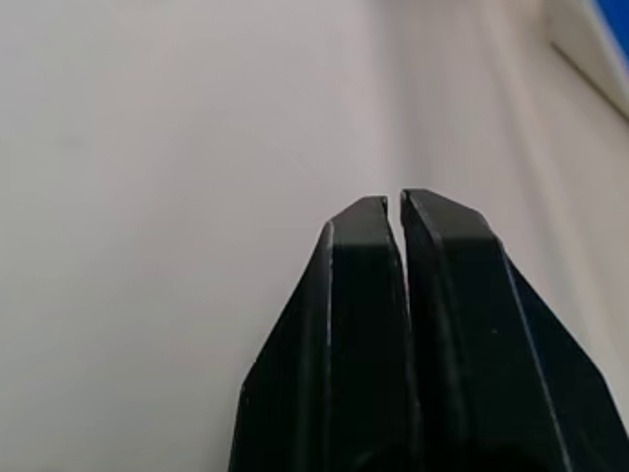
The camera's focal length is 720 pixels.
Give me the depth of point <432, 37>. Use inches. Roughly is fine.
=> 8 in
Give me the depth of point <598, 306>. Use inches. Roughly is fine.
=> 6 in
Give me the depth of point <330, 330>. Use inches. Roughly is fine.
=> 3 in
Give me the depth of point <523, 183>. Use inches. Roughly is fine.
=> 7 in
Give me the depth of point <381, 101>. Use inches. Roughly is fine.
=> 8 in
